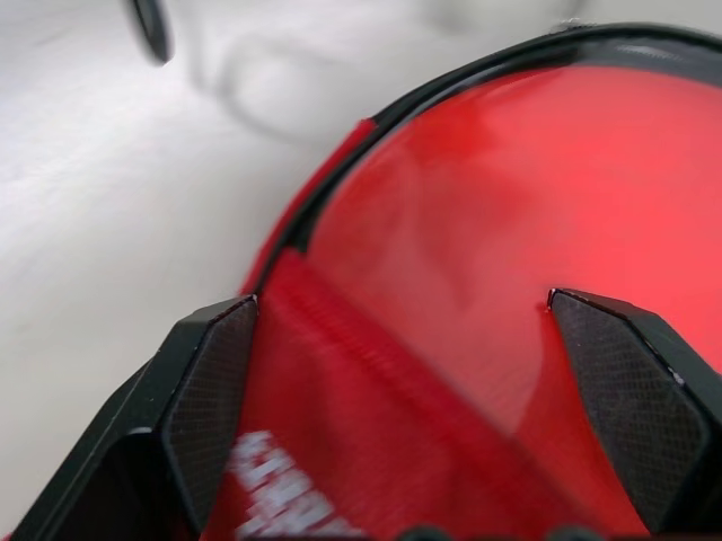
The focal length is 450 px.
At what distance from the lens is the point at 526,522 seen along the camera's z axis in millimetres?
80

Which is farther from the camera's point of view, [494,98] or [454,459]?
[494,98]

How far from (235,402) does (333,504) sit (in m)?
0.027

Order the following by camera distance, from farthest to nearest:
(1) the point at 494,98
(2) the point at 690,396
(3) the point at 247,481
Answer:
1. (1) the point at 494,98
2. (3) the point at 247,481
3. (2) the point at 690,396

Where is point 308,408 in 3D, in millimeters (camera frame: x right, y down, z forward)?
(-10, 29, 92)

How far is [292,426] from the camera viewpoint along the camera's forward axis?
0.090 meters

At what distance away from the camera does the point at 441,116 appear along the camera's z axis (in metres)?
0.129

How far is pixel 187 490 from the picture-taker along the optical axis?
0.065 meters

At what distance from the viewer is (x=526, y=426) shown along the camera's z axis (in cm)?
9.0

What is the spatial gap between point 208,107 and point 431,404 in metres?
0.127

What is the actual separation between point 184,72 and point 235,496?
148 mm

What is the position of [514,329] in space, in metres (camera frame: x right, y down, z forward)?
(0.036, 0.014, 0.101)

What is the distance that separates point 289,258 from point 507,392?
0.058 m

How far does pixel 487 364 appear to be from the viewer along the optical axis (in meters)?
0.098

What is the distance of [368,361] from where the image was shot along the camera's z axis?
9.5cm

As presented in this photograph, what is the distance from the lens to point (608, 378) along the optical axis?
8.0 centimetres

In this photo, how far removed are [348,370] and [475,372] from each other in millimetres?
28

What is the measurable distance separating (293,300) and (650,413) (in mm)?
71

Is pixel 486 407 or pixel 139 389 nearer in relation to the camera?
pixel 139 389

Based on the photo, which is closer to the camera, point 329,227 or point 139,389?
point 139,389

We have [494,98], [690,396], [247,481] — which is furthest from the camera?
[494,98]

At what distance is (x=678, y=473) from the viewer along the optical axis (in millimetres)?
63

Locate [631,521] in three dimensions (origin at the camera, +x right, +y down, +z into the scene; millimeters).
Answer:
(51, 46, 80)
